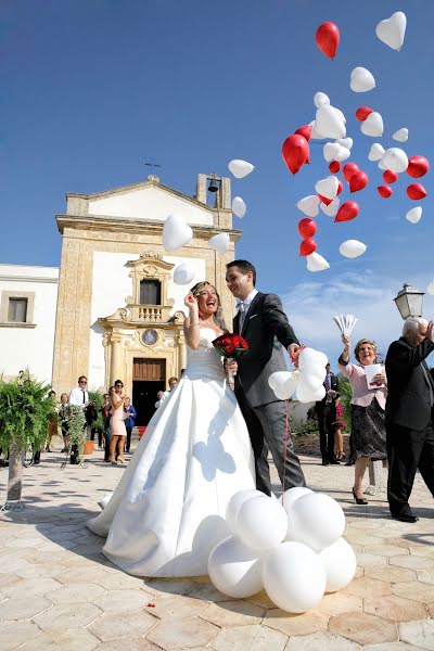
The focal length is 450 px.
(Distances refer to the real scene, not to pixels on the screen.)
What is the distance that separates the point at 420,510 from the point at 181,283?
3322mm

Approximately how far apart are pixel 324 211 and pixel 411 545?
292 cm

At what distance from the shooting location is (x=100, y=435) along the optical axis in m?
16.1

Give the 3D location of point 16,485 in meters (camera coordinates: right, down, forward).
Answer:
(-2.06, 1.64, 4.66)

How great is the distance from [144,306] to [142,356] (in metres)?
2.23

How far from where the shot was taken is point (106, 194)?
21.6 m

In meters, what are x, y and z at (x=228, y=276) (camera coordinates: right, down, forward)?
(0.09, -0.39, 3.57)

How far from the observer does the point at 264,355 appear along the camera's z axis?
3.32 meters

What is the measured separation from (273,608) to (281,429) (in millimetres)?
1172

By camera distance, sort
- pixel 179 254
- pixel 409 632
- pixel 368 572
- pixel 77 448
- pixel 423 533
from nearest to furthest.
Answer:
1. pixel 409 632
2. pixel 368 572
3. pixel 423 533
4. pixel 77 448
5. pixel 179 254

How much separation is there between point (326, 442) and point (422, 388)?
5606 mm

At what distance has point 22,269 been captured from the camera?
21312mm

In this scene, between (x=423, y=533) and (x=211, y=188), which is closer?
(x=423, y=533)

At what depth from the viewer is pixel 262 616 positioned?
2.06 meters

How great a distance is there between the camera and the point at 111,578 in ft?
8.36

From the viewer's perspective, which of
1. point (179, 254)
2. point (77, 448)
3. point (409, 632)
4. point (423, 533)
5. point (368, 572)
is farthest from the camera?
point (179, 254)

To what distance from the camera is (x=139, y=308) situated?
20.3 meters

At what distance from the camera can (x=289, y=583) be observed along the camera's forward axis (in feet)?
6.59

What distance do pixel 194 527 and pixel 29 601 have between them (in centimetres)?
89

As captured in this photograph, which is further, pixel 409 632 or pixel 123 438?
pixel 123 438

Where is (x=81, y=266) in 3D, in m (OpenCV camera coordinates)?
(-6.01, -2.63, 20.20)

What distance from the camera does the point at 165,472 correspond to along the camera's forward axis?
106 inches

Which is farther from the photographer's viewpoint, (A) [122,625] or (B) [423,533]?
(B) [423,533]
